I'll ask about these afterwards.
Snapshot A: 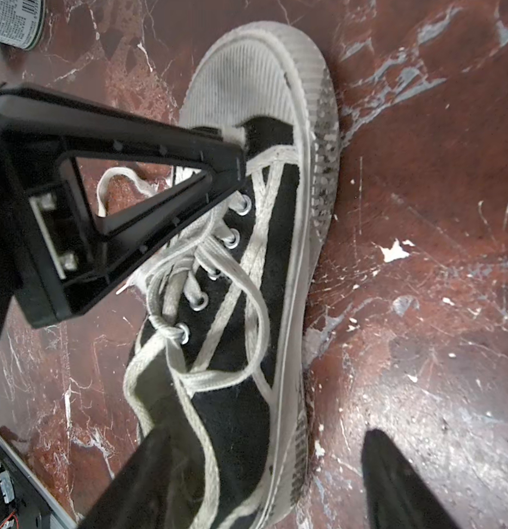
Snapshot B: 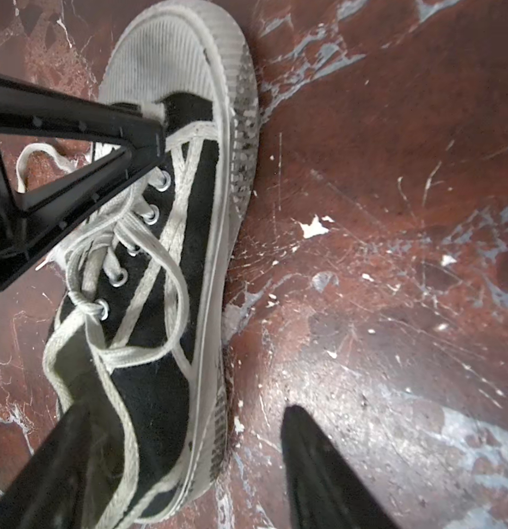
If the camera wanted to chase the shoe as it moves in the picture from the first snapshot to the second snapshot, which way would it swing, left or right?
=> Left
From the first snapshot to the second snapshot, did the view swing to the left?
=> No
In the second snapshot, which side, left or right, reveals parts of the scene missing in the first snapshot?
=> Right
